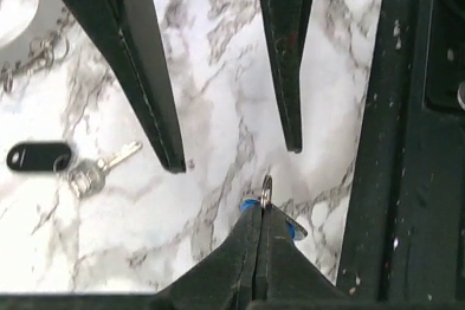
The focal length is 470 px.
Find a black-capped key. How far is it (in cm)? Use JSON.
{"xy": [26, 156], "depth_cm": 31.5}
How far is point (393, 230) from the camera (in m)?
0.290
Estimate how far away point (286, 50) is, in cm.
13.3
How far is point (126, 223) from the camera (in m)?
0.297
